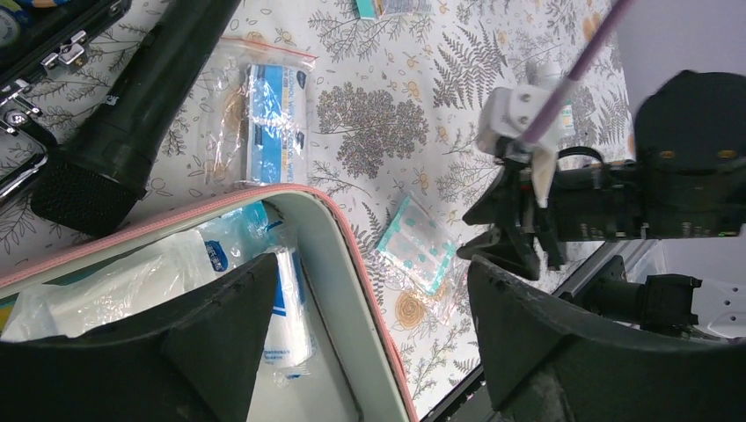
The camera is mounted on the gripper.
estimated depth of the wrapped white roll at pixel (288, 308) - 25.8cm
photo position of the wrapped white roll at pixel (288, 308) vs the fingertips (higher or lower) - Lower
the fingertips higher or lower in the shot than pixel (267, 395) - Higher
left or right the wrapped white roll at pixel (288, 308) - Left
